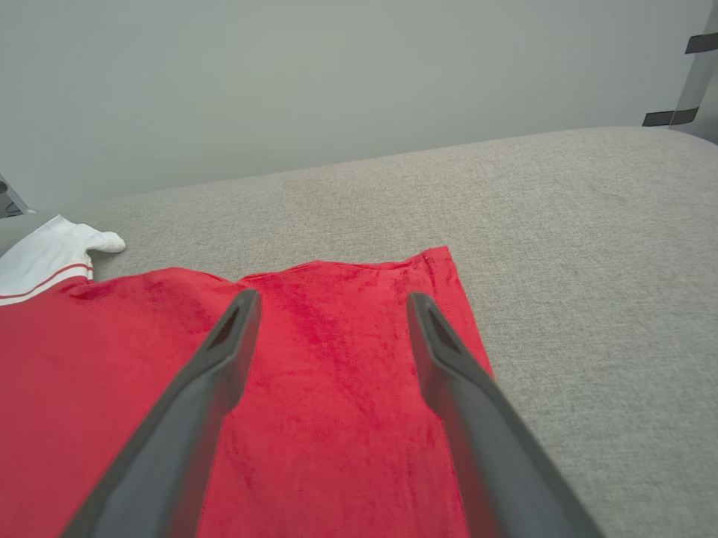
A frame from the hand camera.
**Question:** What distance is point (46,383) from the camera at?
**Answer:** Depth: 203 millimeters.

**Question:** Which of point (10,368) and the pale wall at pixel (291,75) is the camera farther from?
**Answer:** The pale wall at pixel (291,75), by depth.

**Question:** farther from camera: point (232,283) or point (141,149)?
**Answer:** Probably point (141,149).

